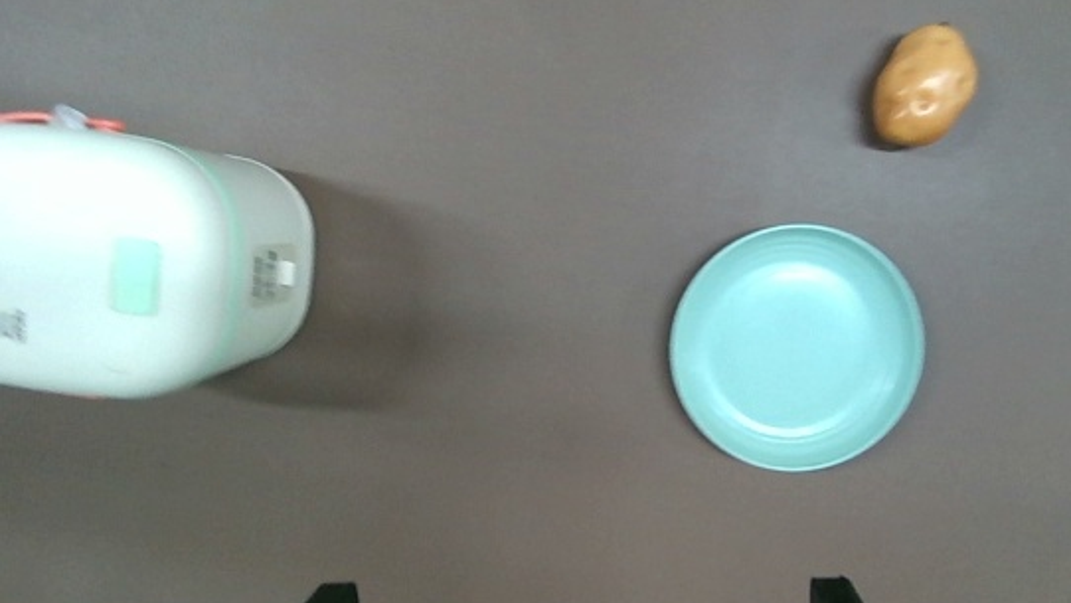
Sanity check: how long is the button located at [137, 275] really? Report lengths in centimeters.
4.5

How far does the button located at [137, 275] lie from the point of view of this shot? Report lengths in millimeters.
443

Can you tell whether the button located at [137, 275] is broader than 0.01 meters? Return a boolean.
true

